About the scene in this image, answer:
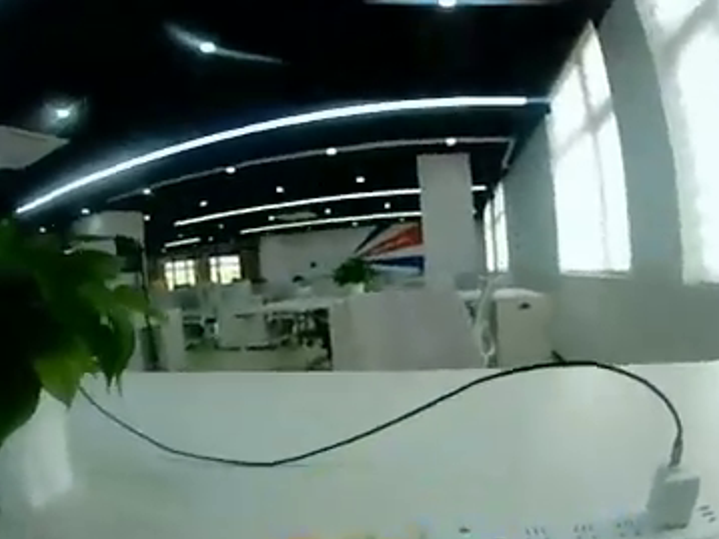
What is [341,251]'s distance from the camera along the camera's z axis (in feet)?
16.232

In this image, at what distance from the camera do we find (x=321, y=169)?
5.099m

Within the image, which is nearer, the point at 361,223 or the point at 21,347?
the point at 21,347

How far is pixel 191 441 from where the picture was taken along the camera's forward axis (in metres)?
0.523

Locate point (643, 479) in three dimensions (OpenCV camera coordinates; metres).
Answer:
(0.290, 0.197, 0.319)

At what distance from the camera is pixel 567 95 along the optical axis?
10.053ft

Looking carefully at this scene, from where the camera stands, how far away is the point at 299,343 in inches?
173.33

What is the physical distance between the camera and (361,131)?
4614 millimetres

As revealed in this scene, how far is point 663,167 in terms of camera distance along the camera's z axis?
1.668 m

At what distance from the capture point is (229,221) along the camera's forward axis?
16.475 feet

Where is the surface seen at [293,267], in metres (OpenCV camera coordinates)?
(-0.759, -0.032, 4.891)

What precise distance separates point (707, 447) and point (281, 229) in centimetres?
488.8

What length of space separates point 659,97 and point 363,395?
6.659ft

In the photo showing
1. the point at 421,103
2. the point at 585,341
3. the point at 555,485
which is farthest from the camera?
the point at 421,103

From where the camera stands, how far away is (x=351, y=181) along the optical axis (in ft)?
16.752

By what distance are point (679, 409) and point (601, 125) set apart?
8.470 ft

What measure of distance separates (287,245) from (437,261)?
5.735 ft

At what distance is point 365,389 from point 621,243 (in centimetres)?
229.6

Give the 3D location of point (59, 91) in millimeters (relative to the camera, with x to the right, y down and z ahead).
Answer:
(-2508, -1674, 2740)

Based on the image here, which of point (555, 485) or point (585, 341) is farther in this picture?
point (585, 341)

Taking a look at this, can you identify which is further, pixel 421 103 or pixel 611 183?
pixel 421 103

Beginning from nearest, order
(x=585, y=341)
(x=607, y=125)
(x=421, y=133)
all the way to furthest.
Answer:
(x=607, y=125) → (x=585, y=341) → (x=421, y=133)

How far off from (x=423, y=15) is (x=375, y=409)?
9.858 feet
